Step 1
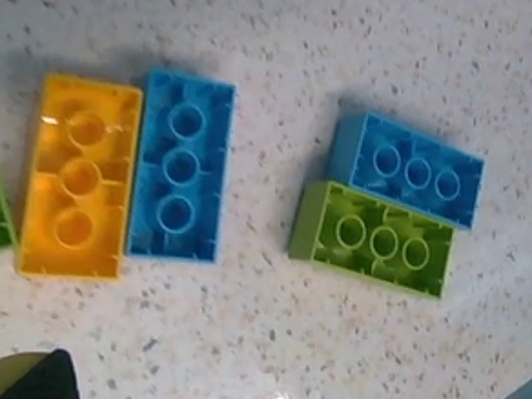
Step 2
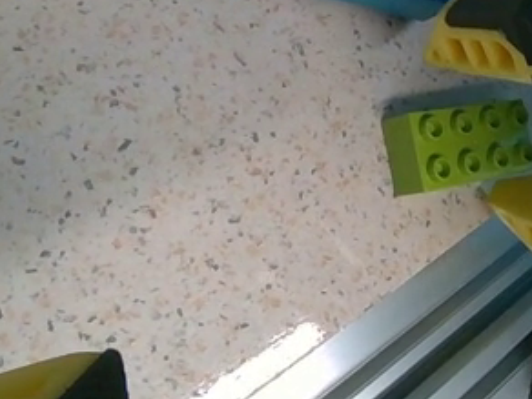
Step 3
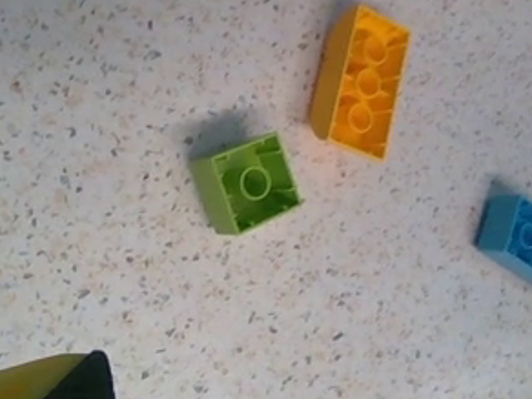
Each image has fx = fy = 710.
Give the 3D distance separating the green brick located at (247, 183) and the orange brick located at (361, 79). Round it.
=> 3 in
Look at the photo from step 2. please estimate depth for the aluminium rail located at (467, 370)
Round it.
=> 12 in
